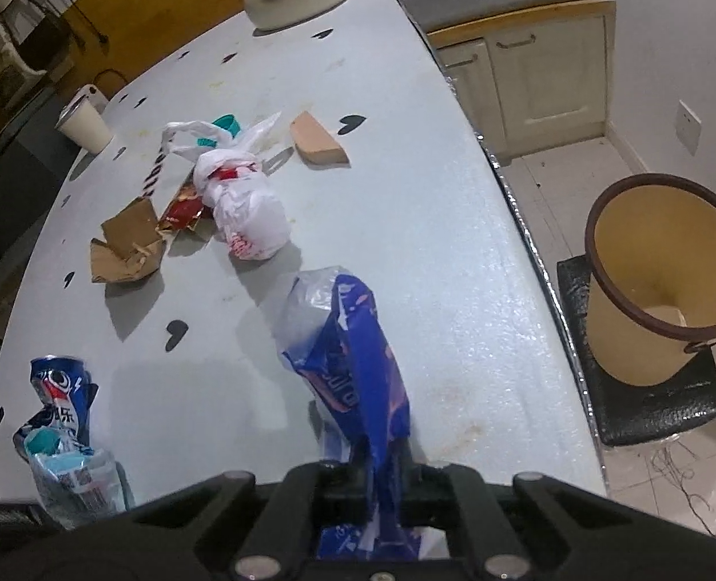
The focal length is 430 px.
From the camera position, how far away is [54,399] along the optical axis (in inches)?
10.77

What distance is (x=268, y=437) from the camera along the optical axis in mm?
226

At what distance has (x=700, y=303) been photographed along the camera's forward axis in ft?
1.714

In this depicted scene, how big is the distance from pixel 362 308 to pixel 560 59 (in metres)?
1.155

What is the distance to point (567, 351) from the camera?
186mm

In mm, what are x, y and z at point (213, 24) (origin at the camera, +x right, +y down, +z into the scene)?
(-532, -975, 1262)

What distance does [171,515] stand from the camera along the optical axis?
6.9cm

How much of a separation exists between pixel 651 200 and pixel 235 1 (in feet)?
4.667

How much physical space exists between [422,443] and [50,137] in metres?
1.709

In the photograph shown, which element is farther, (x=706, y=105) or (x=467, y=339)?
(x=706, y=105)

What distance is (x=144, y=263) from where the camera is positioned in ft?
1.088

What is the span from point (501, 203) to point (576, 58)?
1.018 metres

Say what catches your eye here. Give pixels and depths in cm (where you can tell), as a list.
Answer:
- blue wrapper (346,356)
- bin (669,281): 58.1 cm

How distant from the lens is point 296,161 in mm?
350

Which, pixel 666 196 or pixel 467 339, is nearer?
pixel 467 339

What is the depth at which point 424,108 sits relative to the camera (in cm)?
32.2

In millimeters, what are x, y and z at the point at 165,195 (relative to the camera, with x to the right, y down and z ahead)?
(-210, -108, 427)

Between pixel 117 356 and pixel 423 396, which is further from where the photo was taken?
pixel 117 356
